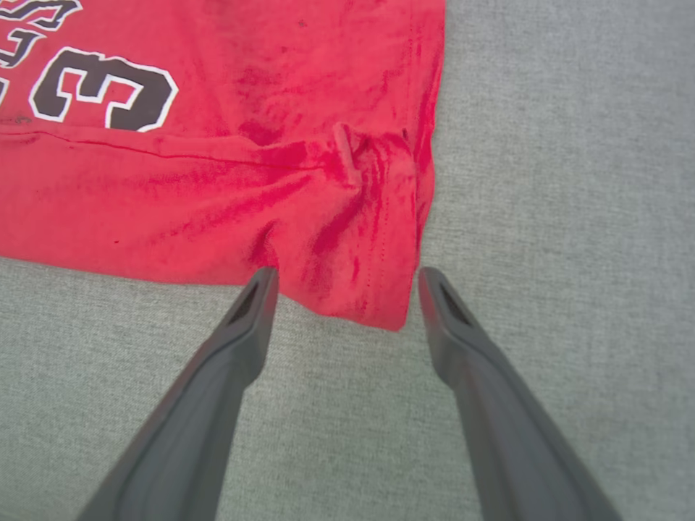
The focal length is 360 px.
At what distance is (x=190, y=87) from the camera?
0.175 metres

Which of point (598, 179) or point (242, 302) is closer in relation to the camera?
point (242, 302)

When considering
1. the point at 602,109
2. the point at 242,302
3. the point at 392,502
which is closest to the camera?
the point at 242,302

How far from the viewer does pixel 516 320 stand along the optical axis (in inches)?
6.01

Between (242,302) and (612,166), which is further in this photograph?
(612,166)

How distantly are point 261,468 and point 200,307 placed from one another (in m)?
0.074

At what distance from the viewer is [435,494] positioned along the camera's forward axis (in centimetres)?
14.5

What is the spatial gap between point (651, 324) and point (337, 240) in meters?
0.141

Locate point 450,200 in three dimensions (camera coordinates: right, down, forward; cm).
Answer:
(4.7, -2.7, 16.2)

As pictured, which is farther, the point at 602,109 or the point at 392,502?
the point at 602,109

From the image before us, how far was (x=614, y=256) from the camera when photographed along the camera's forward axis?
0.156 m

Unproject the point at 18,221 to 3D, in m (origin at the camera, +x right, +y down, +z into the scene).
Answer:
(-0.160, -0.019, 0.165)

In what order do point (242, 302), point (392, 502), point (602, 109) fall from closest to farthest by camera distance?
point (242, 302) < point (392, 502) < point (602, 109)

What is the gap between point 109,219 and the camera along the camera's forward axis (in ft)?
0.531

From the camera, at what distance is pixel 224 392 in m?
0.070

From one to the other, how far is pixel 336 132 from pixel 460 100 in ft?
0.216

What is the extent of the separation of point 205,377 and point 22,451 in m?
0.163

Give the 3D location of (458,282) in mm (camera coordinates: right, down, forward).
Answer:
(48, 9, 155)

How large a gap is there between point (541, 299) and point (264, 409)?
0.128m

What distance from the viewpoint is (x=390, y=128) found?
0.164 metres

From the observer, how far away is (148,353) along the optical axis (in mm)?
157

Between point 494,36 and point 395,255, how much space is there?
13.3 cm

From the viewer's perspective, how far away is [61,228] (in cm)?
16.3
